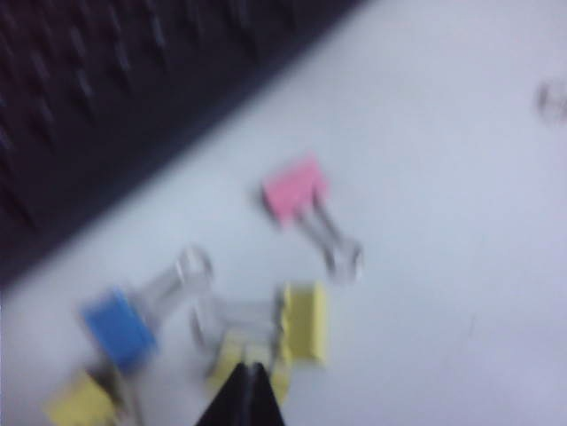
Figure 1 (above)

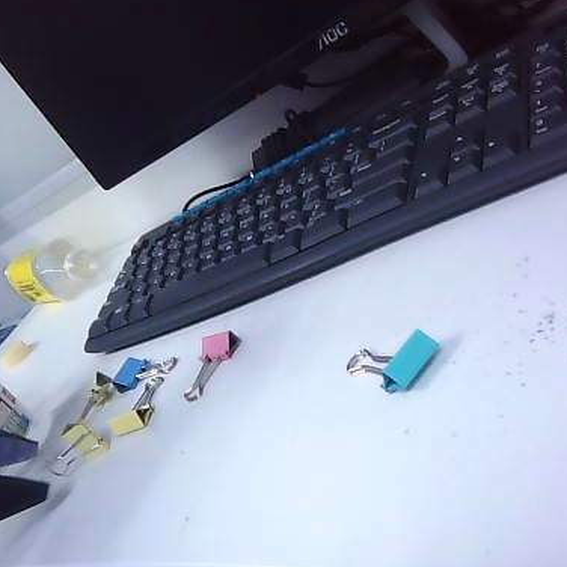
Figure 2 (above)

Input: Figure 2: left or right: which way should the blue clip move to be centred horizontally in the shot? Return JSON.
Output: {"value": "left"}
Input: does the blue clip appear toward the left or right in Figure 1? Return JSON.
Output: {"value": "left"}
